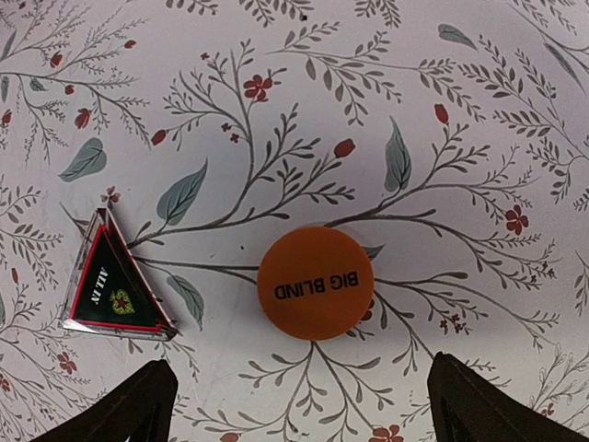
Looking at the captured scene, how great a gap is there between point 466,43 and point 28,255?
268 millimetres

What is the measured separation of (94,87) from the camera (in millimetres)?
135

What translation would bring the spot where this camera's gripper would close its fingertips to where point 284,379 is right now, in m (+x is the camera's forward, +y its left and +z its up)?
(0.037, 0.006, -0.021)

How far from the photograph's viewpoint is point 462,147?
129 mm

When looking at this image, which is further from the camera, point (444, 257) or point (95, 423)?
point (444, 257)

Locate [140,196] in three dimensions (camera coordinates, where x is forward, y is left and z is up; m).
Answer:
(0.134, 0.072, 0.010)

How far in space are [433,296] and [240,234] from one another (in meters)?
0.089

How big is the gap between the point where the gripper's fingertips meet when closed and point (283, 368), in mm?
41

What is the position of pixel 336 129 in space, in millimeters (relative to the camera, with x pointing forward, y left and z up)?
(131, -17, 39)

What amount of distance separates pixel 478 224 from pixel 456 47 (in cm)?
9.0

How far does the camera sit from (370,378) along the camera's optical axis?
129 millimetres

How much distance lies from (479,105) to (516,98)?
2.7 centimetres

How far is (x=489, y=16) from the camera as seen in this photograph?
0.424 ft

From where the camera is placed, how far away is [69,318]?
0.423ft

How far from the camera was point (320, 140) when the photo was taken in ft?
0.431

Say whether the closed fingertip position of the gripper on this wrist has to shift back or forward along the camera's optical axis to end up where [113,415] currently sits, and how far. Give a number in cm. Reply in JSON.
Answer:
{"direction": "back", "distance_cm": 3.2}

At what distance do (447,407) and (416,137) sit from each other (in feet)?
0.358

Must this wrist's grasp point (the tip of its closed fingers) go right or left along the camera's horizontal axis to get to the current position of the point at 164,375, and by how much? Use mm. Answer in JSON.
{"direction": "left", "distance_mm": 48}

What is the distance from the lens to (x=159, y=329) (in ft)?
0.421

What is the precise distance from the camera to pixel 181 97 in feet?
0.438

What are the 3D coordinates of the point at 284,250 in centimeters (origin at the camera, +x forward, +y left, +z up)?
(12.8, 0.5, -1.3)

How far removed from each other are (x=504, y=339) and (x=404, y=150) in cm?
10.8

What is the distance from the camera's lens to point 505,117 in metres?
0.129

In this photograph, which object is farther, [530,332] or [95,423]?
[530,332]

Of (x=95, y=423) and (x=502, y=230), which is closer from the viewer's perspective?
(x=95, y=423)
